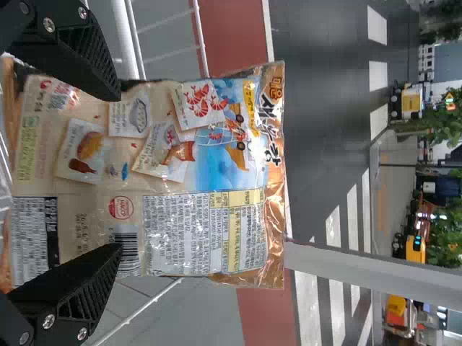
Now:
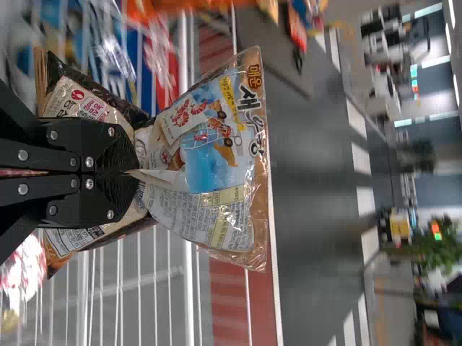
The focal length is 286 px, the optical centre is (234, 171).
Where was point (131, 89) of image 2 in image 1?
out of view
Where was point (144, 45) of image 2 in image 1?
out of view
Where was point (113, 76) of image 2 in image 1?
out of view
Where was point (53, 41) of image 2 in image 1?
out of view
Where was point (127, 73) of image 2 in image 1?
out of view
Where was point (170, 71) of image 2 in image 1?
out of view
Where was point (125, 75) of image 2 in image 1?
out of view
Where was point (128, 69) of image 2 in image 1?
out of view
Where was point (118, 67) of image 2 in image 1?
out of view
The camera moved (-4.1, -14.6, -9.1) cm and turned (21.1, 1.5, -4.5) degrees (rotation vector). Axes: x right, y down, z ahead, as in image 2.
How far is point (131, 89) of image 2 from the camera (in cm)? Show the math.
In image 1: out of view, so can't triangulate
Depth: about 39.7 cm
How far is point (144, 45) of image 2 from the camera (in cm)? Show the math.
In image 1: out of view, so can't triangulate
Depth: about 40.2 cm
